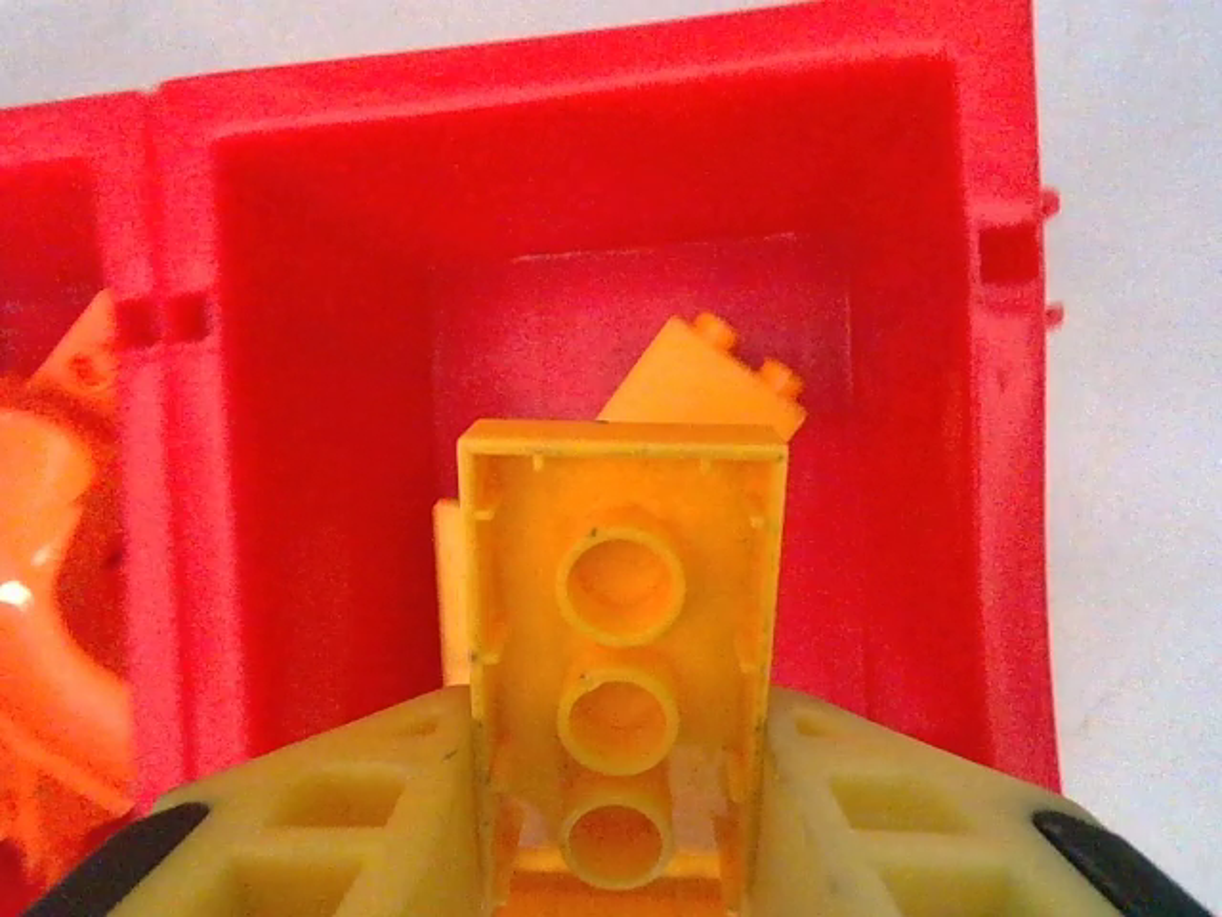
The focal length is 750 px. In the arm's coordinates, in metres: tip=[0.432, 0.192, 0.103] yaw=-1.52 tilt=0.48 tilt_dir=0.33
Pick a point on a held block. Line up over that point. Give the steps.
Held block: at (621, 652)
Spot straight below the gripper: (618, 726)
Offset right in the picture: about 0.003 m
Offset up in the picture: about 0.013 m
Picture right, in the arm's axes = (cos(yaw), sin(yaw)) = (cos(-1.52), sin(-1.52)) = (0.051, -0.999)
Picture up, in the arm's axes = (-sin(yaw), cos(yaw)) = (0.999, 0.051)
Move = offset right * picture right + offset up * picture up = 0.003 * (0.051, -0.999) + 0.013 * (0.999, 0.051) = (0.013, -0.002) m
Goal = tip + move = (0.432, 0.192) + (0.013, -0.002) = (0.445, 0.190) m
Distance to move = sqrt(0.013^2 + (-0.002)^2) = 0.013 m
Lined up before the move (within 0.02 m)? 0.013 < 0.02, so yes
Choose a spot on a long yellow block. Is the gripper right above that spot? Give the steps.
Long yellow block: at (621, 612)
Spot straight below the gripper: (618, 726)
Offset right in the picture: about 0.002 m
Offset up in the picture: about 0.017 m
Picture right, in the arm's axes = (cos(yaw), sin(yaw)) = (cos(-1.52), sin(-1.52)) = (0.051, -0.999)
Picture up, in the arm's axes = (-sin(yaw), cos(yaw)) = (0.999, 0.051)
Move = offset right * picture right + offset up * picture up = 0.002 * (0.051, -0.999) + 0.017 * (0.999, 0.051) = (0.017, -0.001) m
Goal = tip + move = (0.432, 0.192) + (0.017, -0.001) = (0.449, 0.191) m
Distance to move = sqrt(0.017^2 + (-0.001)^2) = 0.017 m
Lined up (within 0.02 m)? 0.017 < 0.02, so yes
